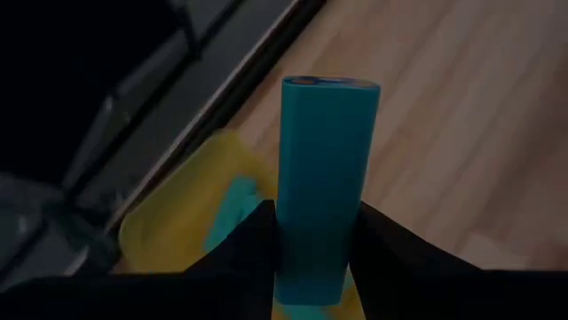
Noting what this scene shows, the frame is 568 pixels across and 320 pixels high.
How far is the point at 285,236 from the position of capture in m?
0.086

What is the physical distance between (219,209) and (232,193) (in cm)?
2.0

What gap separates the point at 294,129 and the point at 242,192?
0.209 meters

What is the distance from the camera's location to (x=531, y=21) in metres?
0.283

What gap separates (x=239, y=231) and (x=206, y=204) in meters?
0.220

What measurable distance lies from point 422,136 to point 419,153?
0.017 m

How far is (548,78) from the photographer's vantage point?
26.1 centimetres

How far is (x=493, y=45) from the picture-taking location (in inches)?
11.17

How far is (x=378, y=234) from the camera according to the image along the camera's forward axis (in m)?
0.075

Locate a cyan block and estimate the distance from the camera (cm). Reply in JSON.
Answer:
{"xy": [323, 178], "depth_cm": 7.9}

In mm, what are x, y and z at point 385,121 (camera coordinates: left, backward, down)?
(-98, -282, -41)

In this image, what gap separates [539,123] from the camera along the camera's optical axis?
0.249m

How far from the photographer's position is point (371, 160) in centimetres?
27.1

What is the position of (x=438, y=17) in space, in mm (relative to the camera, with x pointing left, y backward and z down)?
(-166, -309, -158)

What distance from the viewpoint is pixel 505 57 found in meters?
0.277

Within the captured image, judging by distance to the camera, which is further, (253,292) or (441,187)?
(441,187)

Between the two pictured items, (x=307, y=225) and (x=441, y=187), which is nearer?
(x=307, y=225)
